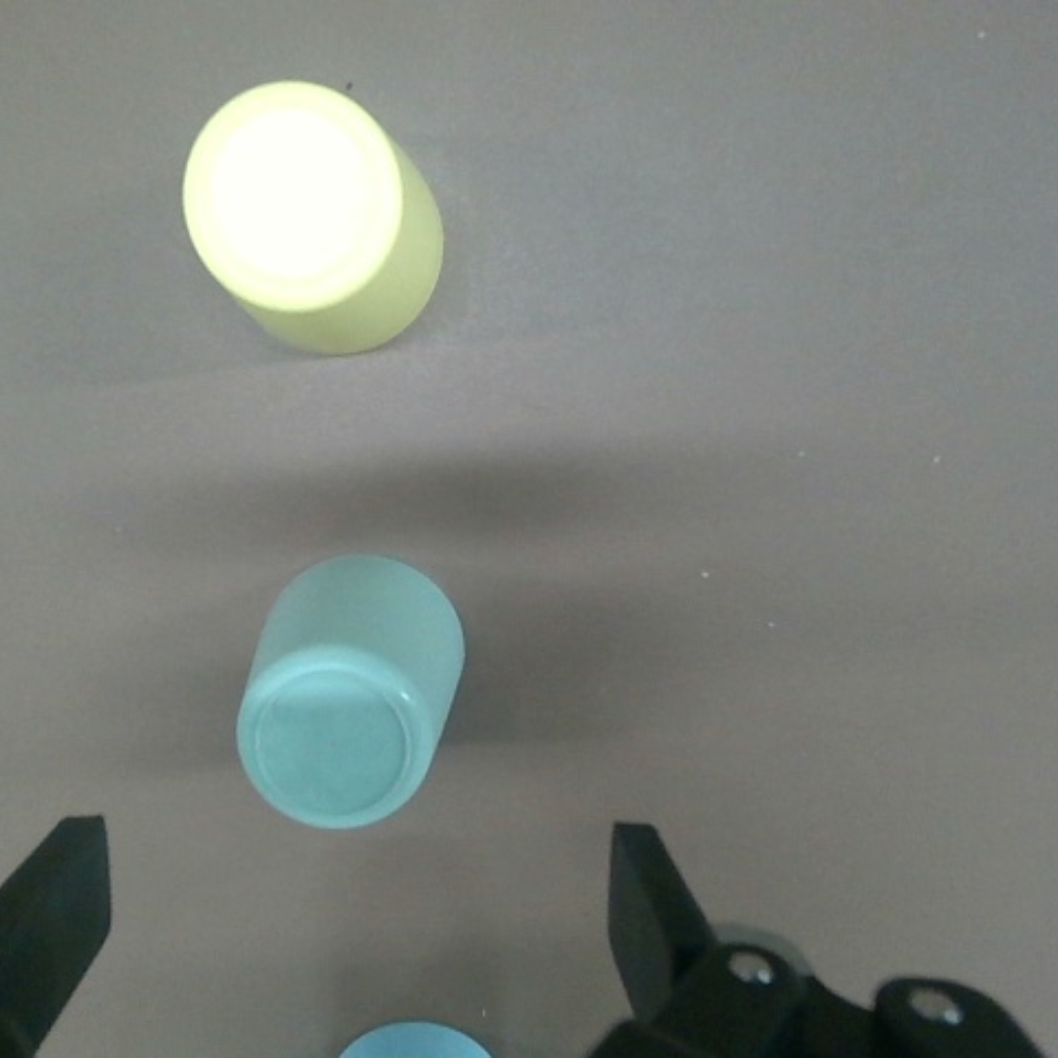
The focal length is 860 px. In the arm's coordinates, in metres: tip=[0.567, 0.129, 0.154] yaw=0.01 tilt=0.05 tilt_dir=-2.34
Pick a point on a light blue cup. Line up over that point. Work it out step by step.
Light blue cup: at (358, 662)
Spot straight below the gripper: (393, 705)
Gap right in the picture ~ -0.010 m
Gap up in the picture ~ 0.012 m
Picture right, in the arm's axes = (cos(yaw), sin(yaw)) = (cos(0.01), sin(0.01)) = (1.000, 0.010)
Picture up, in the arm's axes = (-sin(yaw), cos(yaw)) = (-0.010, 1.000)
Move = gap right * picture right + gap up * picture up = -0.010 * (1.000, 0.010) + 0.012 * (-0.010, 1.000) = (-0.010, 0.012) m
New position = tip + move = (0.567, 0.129) + (-0.010, 0.012) = (0.557, 0.141) m
Length of the move = sqrt((-0.010)**2 + 0.012**2) = 0.016 m
Already lined up (within 0.02 m)? 0.016 < 0.02, so yes
